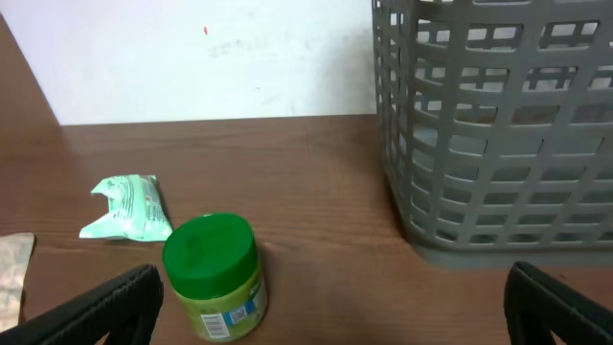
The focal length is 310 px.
If I'm looking through this camera, how far away is the spot at (439,244)?
0.289 m

If I'm looking through this camera, how far away is the spot at (466,22)?
0.165 m

If I'm looking through this camera, how far away is the spot at (422,217)?
0.279 m

If I'm looking through this camera, how far away is the spot at (416,192)?
0.274 m

If I'm looking through this camera, how far away is the spot at (169,69)?
0.588 m

